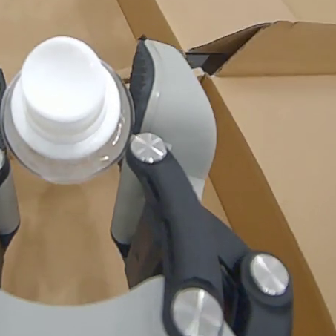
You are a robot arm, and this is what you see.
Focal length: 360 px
Input: farther from camera: pixel (x=232, y=122) or pixel (x=38, y=36)?
(A) pixel (x=38, y=36) (B) pixel (x=232, y=122)
Output: (A)
Input: how far away is pixel (x=310, y=260) from the camera in this shot
(A) 25.6 centimeters (B) 16.5 centimeters
Output: (A)
Input: Work out how far pixel (x=199, y=302) is from the camera's viewpoint.
(A) 6.9 centimeters (B) 3.8 centimeters
Output: (A)
Input: Range to pixel (x=211, y=51)?
(A) 50.7 centimeters (B) 15.2 centimeters (C) 27.8 centimeters
Output: (C)
Input: Depth to pixel (x=46, y=243), please.
(A) 61.0 centimeters (B) 28.4 centimeters
Output: (B)
Input: How far away from the viewer does pixel (x=305, y=5) sit?
(A) 67.3 centimeters (B) 42.7 centimeters
Output: (B)
